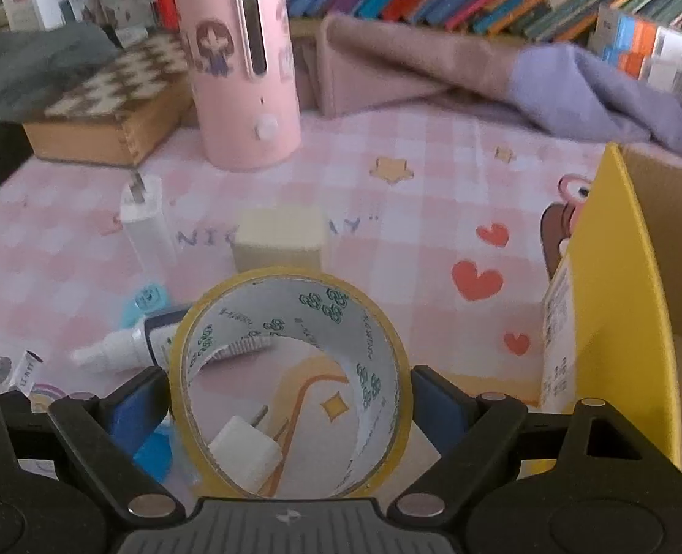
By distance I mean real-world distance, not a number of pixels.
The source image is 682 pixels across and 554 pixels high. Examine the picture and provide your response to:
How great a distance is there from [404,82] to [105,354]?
0.362m

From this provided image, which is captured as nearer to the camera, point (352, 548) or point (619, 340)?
point (352, 548)

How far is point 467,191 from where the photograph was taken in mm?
347

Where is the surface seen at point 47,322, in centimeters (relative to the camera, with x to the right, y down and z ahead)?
(-19.6, 3.2, 26.1)

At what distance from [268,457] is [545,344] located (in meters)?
0.162

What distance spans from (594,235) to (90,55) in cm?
55.7

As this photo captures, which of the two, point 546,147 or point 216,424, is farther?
point 546,147

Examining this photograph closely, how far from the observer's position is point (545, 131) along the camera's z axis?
41.3cm

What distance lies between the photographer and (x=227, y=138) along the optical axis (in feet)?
1.127

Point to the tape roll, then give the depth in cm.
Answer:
(290,378), 24.0 cm

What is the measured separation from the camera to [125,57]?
462 mm

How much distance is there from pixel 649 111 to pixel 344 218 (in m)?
0.381

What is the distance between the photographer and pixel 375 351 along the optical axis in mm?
153

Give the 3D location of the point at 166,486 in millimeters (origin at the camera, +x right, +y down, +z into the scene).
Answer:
(-82, 104, 196)

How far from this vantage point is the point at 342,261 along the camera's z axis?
0.297 metres

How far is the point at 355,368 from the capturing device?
0.538 ft

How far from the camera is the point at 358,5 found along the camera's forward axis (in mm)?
502

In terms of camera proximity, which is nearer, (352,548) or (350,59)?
(352,548)
